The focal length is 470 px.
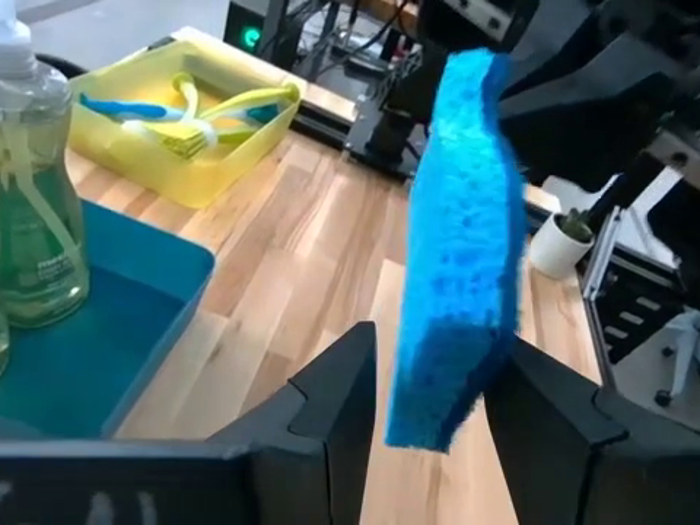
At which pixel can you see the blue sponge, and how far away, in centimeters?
(463,250), 8.2 centimeters

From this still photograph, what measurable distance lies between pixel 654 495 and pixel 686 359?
250.4 centimetres

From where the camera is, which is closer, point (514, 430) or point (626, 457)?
point (626, 457)

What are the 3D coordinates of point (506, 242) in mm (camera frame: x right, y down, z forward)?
(28, -3, 81)

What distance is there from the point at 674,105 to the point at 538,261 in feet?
1.841

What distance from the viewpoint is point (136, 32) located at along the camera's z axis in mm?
2581

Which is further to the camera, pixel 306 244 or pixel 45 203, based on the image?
pixel 306 244

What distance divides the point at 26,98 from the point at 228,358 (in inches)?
9.71

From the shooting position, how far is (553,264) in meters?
0.691

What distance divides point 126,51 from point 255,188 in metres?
2.248

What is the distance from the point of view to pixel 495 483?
1.407ft

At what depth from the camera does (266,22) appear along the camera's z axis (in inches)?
68.63

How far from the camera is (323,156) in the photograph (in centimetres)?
72.4

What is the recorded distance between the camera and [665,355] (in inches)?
83.89

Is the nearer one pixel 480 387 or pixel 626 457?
pixel 626 457

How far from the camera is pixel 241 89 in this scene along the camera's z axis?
71.8 cm

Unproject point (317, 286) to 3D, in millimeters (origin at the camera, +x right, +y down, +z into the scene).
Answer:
(-35, 27, 533)

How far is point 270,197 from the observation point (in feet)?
2.016
